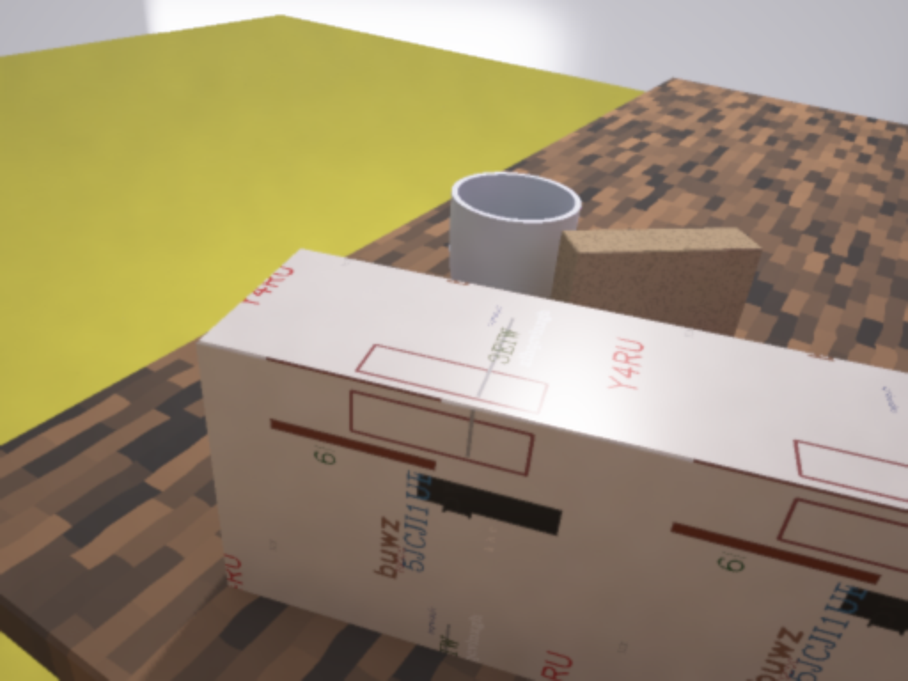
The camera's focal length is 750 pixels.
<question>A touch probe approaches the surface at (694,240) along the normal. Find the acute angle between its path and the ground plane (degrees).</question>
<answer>Around 89°</answer>
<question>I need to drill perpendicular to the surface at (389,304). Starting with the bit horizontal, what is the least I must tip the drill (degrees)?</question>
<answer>Around 90°</answer>
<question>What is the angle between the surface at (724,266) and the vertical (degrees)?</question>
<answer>Around 0°</answer>
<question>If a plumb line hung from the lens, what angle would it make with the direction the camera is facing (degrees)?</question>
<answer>Around 57°</answer>
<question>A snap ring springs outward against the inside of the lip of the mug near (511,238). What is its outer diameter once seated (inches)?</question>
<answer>Around 3.0 inches</answer>
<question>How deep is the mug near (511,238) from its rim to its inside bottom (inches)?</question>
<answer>Around 2.8 inches</answer>
